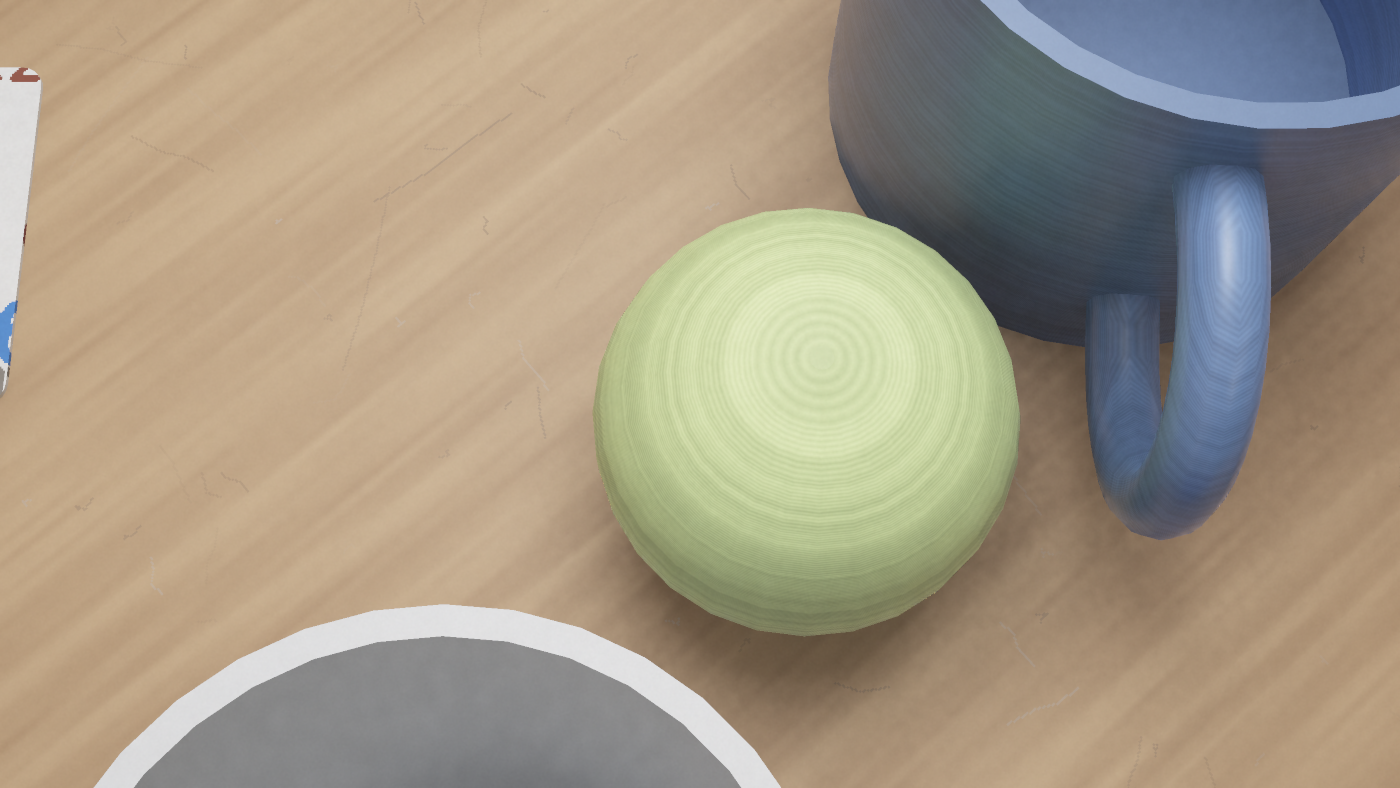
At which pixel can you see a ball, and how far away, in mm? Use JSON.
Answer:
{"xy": [806, 421], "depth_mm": 188}

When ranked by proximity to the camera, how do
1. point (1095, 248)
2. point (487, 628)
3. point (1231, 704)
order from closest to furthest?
point (487, 628) < point (1095, 248) < point (1231, 704)

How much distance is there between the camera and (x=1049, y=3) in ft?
0.85

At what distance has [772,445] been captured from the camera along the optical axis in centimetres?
18.8

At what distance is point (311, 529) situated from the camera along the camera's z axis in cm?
23.8

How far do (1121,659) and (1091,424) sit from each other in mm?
36

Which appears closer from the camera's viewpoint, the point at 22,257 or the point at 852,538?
the point at 852,538

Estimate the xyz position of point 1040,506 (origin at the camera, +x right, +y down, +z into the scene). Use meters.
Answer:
(0.049, 0.016, 0.240)

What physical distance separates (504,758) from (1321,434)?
12.8cm

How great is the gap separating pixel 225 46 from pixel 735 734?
156mm

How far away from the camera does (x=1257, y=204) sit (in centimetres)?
18.2

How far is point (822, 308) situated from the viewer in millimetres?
191

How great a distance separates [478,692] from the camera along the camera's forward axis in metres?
0.17

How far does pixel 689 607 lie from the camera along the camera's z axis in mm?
236

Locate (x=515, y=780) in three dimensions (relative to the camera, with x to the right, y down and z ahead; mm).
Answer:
(-24, 50, 214)

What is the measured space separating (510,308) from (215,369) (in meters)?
0.04

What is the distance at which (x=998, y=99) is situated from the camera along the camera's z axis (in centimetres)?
19.1

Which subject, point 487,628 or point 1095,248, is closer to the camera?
point 487,628
